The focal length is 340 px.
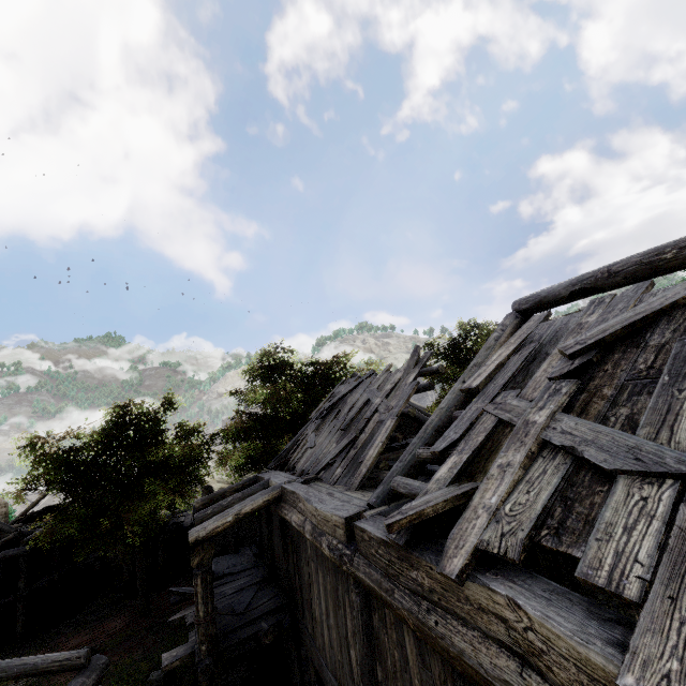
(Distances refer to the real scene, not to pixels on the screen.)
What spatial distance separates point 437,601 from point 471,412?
8.07ft

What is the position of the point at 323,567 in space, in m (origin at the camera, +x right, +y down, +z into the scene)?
(-0.37, 4.24, 6.48)

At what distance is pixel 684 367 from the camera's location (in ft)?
9.83

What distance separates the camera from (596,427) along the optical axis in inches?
122

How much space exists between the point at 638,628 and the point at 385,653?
3520 mm

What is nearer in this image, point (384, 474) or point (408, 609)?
point (408, 609)

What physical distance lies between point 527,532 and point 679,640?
1.04 meters

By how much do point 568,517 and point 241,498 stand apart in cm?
1018

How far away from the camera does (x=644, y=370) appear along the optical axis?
3.45m

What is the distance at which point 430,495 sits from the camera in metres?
3.79

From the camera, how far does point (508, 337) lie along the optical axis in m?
7.17

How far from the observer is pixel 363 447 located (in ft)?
28.6

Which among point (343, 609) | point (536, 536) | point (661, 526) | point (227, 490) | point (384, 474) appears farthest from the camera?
point (227, 490)

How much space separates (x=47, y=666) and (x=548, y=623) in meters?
12.5

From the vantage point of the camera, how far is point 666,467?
2375 mm

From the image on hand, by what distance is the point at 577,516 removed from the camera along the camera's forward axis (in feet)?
8.55

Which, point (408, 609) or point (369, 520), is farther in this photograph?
point (369, 520)

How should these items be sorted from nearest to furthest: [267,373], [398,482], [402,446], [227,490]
[398,482] < [402,446] < [227,490] < [267,373]

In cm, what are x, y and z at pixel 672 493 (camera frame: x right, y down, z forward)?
(218, 99, 227)

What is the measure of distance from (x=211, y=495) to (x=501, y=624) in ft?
39.6

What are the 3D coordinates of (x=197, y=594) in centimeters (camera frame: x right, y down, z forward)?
(-339, 587, 802)

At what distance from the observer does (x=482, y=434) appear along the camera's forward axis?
429 centimetres

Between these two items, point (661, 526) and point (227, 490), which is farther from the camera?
point (227, 490)
